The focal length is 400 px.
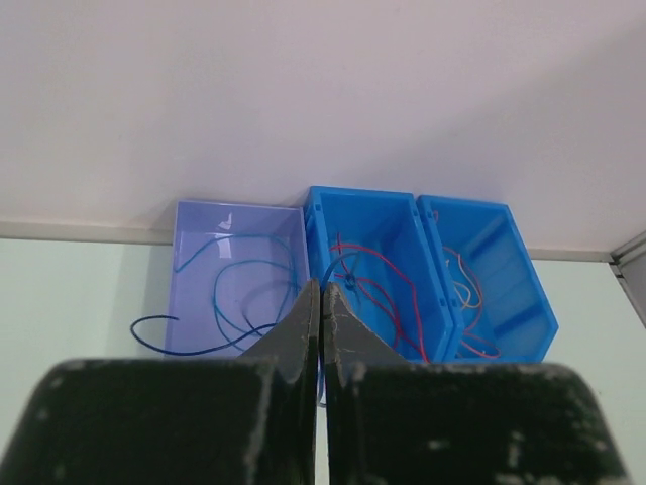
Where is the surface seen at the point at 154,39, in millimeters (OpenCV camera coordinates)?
(-150, -180, 342)

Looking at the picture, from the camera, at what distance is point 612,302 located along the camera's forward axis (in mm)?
723

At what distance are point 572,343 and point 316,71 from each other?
1.943 feet

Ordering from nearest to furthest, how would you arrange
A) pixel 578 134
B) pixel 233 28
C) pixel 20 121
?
pixel 233 28, pixel 20 121, pixel 578 134

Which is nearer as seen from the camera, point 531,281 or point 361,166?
point 361,166

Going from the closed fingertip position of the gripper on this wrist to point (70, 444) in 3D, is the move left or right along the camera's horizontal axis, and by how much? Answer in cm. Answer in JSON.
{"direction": "left", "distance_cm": 1.8}

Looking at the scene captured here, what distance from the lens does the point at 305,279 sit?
1.650 feet

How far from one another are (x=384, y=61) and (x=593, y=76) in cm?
24.3

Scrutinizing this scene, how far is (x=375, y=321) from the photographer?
1.851 feet

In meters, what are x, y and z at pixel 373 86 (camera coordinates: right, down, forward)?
(0.049, -0.166, 0.409)

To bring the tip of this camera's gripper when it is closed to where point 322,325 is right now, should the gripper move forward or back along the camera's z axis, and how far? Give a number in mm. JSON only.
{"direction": "back", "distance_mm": 46}

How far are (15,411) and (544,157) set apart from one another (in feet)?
2.288

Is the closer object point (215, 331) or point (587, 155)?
point (215, 331)

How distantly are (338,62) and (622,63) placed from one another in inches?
12.28

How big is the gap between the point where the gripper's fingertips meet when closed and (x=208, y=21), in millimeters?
297

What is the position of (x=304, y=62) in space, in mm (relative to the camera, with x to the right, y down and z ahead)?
(-21, -176, 377)

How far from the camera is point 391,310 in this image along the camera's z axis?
579 mm

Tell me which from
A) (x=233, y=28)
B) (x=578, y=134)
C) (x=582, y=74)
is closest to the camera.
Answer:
(x=233, y=28)

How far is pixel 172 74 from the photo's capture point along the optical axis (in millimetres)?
371

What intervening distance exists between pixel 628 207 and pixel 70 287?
0.873m

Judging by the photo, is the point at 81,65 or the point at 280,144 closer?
the point at 81,65

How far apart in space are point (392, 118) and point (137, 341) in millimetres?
397

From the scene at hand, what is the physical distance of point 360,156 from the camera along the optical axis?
494 mm

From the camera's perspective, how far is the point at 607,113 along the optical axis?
1.585 ft

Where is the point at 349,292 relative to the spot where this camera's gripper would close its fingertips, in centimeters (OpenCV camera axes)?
(3.6, 5.1, 42.9)

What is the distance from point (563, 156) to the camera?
0.542 m

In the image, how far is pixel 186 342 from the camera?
478mm
